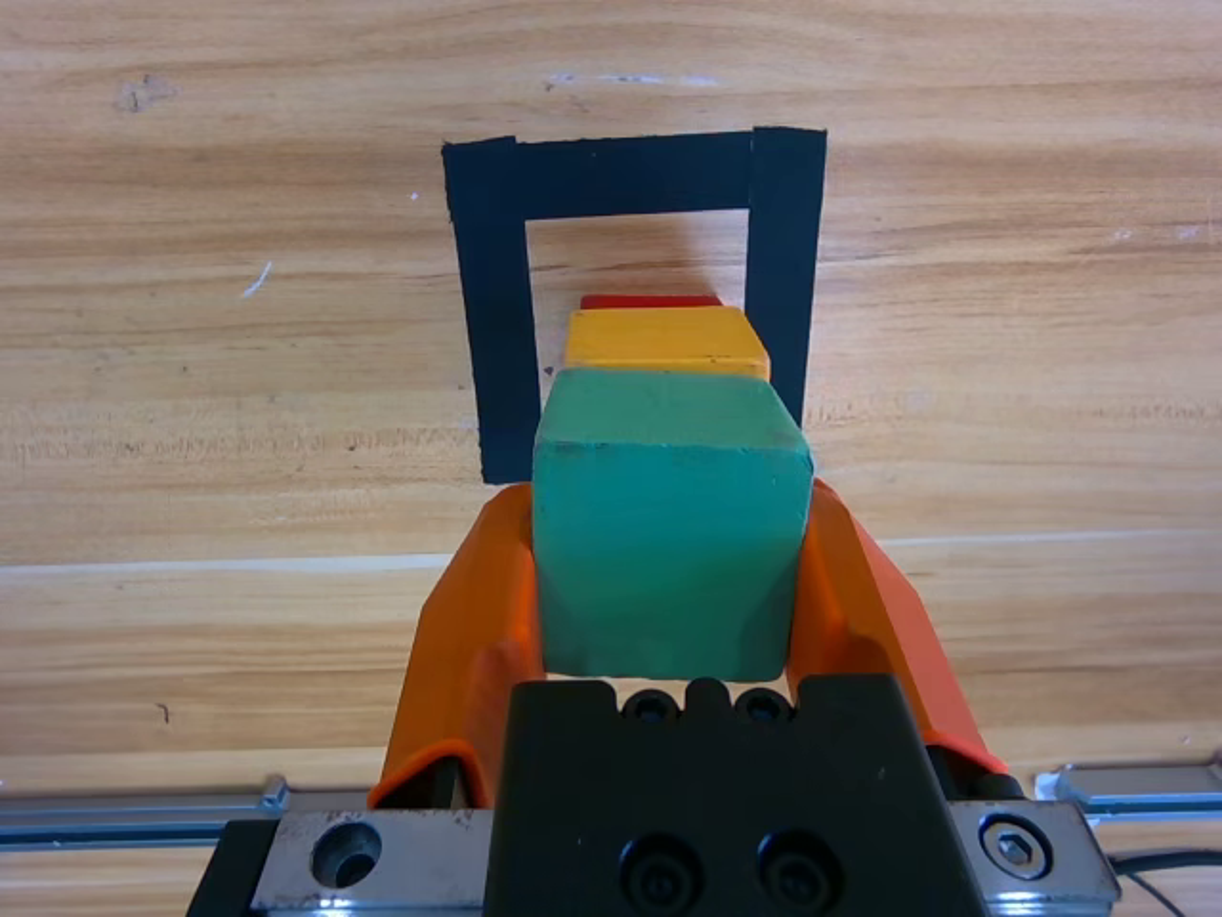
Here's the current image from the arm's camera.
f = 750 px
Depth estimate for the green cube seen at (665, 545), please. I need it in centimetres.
11.3cm

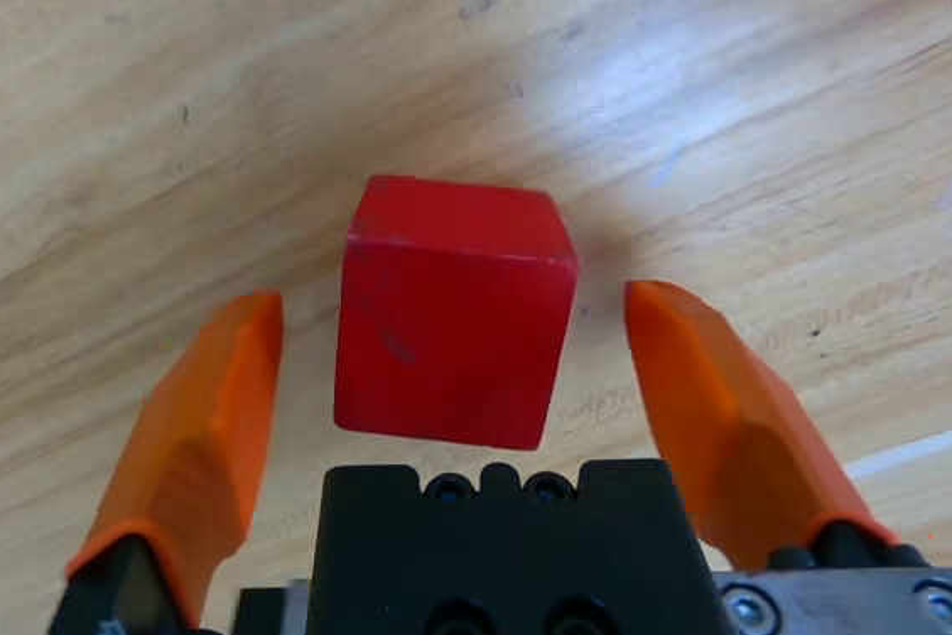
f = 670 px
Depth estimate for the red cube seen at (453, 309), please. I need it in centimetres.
11.5cm

